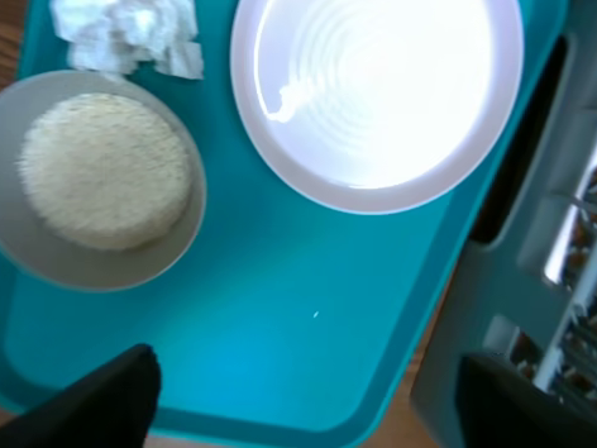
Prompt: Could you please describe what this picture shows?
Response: A tray seen from above holds a shiny round dish, a bowl with a pale, rough-textured round item in it, and some crumpled white paper, with a grey slotted container beside the tray.

Prompt: Using the camera on my hand, how far up or down is the crumpled white napkin at [132, 32] from where I point, in mm? Count down as positive.
Response: -67

Prompt: How far does the hand have to reach forward to get level with the crumpled white napkin at [132, 32], in mm?
Response: 157

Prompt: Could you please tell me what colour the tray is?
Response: The tray is teal.

Prompt: Along the direction of approach, how far does the teal tray at [283, 334] lie ahead of the tips, in mm?
Response: 174

